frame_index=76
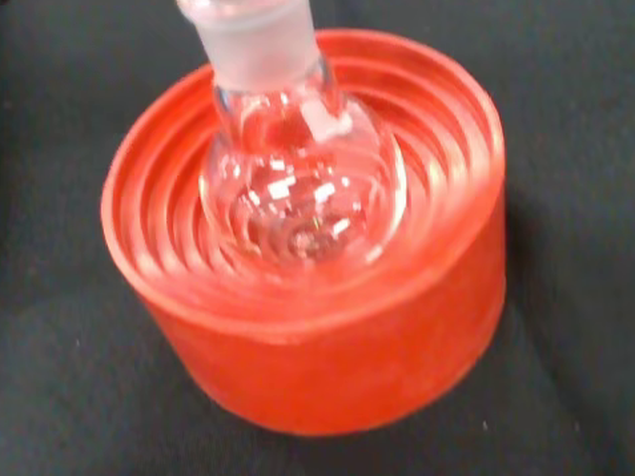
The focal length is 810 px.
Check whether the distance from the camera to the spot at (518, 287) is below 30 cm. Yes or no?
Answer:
Yes
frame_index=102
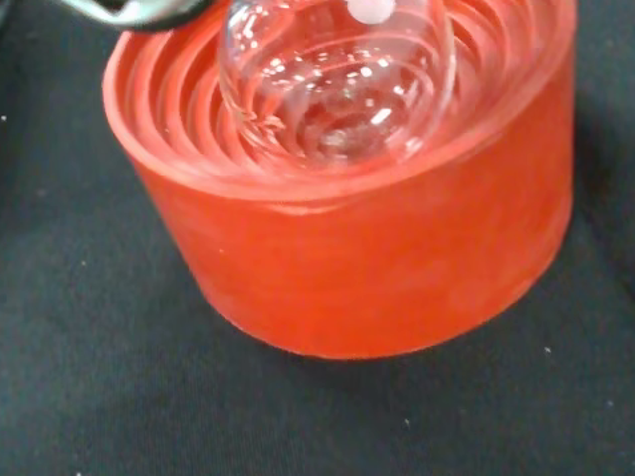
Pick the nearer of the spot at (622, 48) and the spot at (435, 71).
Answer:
The spot at (435, 71)
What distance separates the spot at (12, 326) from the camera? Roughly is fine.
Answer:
Approximately 20 cm
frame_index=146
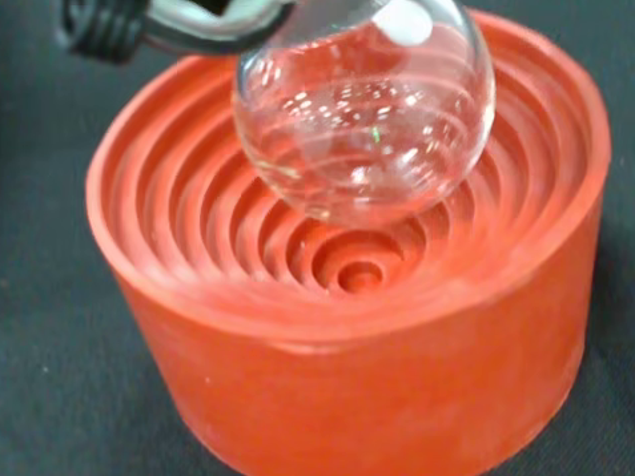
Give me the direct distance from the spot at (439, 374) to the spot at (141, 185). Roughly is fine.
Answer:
Approximately 7 cm
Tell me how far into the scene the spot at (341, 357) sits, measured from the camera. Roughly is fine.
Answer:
Approximately 12 cm
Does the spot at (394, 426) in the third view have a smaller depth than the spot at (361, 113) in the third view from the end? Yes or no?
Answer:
Yes
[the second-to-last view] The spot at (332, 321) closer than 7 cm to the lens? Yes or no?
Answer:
No
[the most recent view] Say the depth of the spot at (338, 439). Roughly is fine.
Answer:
Approximately 14 cm
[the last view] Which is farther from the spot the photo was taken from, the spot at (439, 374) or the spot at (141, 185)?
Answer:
The spot at (141, 185)
